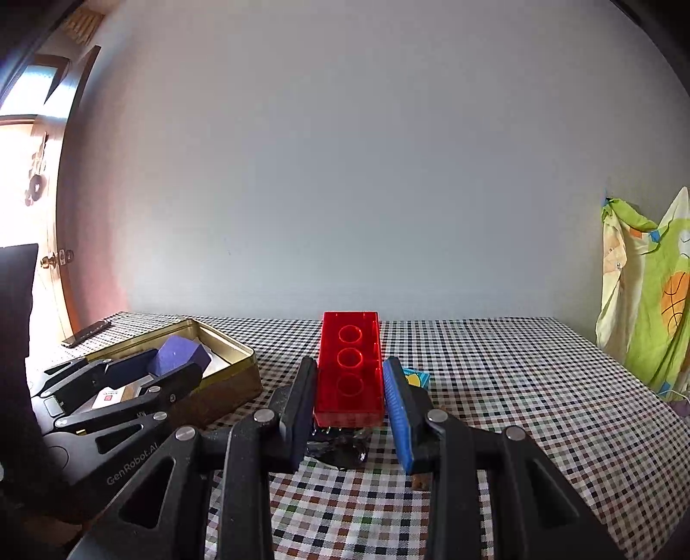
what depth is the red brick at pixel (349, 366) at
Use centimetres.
12.5

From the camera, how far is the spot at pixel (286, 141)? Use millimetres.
444

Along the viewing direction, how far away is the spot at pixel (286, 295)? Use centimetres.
53.0

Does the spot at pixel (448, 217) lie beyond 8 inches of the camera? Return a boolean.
True

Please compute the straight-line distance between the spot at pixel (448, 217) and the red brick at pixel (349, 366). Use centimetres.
40.9

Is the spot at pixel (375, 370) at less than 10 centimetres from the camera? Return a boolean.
False

